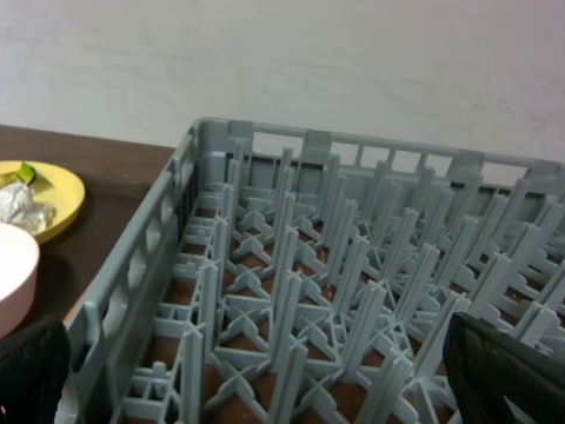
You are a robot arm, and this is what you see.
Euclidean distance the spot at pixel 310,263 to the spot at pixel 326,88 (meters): 0.29
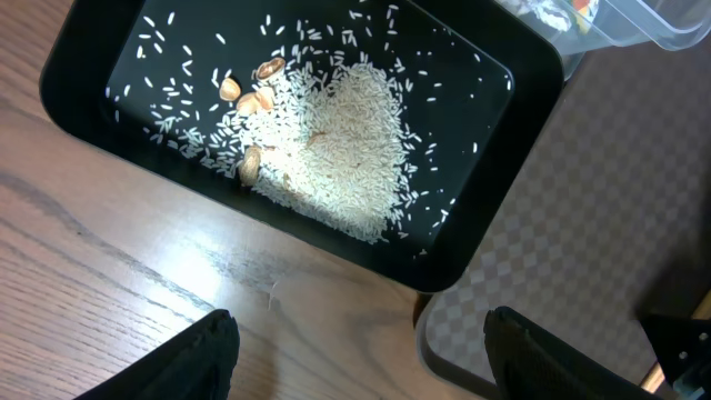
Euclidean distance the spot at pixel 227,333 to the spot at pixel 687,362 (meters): 0.36
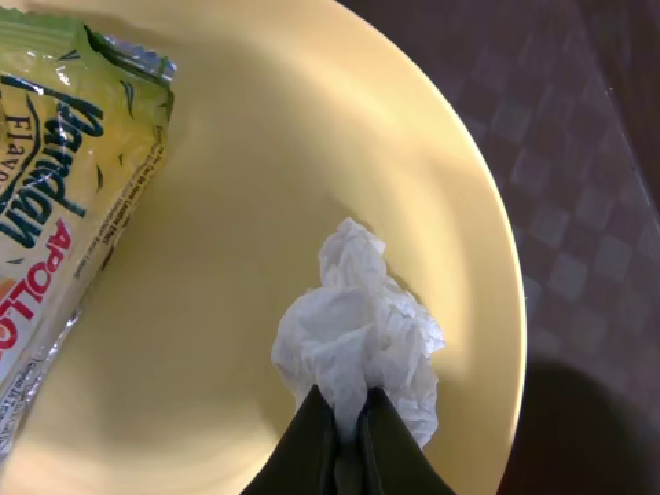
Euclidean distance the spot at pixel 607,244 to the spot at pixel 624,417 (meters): 0.06
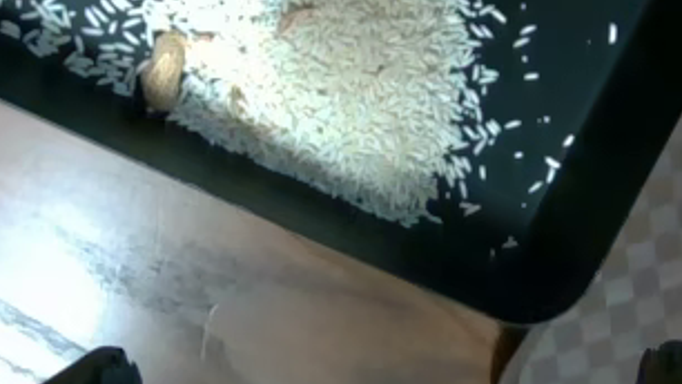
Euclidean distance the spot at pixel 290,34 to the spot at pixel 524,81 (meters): 0.09
